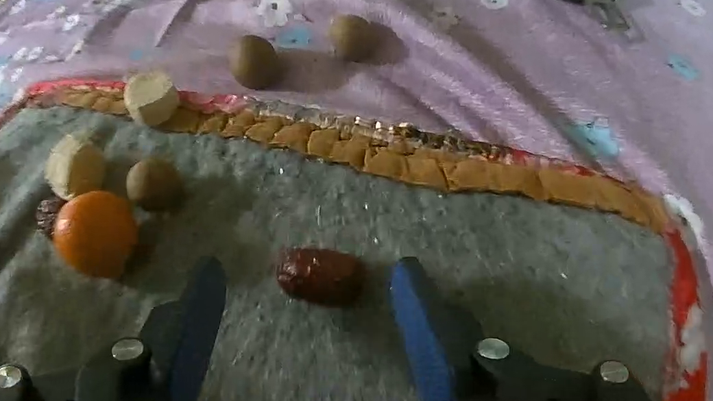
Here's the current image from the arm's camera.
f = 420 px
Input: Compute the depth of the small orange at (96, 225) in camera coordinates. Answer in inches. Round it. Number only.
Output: 5
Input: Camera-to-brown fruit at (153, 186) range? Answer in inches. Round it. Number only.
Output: 6
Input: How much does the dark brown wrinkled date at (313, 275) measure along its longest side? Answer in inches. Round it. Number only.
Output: 1
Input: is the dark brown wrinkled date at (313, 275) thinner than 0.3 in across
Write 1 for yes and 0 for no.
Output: 0
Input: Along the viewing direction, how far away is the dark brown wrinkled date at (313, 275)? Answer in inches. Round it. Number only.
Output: 5
